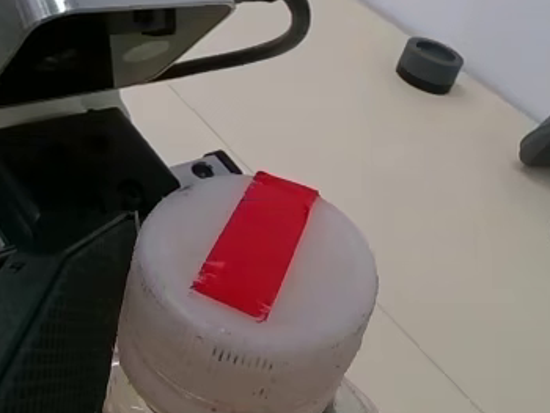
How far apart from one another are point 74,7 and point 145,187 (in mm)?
57

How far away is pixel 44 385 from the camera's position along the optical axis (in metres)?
0.068

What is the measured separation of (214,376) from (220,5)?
0.060 m

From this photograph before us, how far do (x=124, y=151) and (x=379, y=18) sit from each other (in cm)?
66.2

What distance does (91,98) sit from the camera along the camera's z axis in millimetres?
150

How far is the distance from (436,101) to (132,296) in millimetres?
561

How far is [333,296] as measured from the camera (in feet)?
0.314

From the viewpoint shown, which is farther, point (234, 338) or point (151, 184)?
point (151, 184)

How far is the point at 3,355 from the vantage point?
62mm

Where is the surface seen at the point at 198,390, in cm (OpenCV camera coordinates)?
(-1.1, 2.7, 9.2)

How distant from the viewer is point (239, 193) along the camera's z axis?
4.26 inches

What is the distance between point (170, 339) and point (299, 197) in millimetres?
35

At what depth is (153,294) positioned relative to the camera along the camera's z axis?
0.091 metres

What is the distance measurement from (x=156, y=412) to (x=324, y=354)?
0.098ft

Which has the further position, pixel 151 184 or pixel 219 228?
pixel 151 184

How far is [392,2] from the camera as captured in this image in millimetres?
745

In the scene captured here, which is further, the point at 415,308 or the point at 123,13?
the point at 415,308

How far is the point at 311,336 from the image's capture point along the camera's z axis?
0.089 meters

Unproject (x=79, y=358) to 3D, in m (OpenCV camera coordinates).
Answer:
(-0.024, 0.018, 0.076)

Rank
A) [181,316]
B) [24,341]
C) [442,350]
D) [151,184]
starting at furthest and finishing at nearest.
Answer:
[442,350] > [151,184] > [181,316] > [24,341]

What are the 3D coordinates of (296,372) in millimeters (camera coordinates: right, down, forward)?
(3, 24, 89)

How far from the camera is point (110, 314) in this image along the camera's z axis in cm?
8.5

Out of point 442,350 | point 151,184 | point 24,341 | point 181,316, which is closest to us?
point 24,341
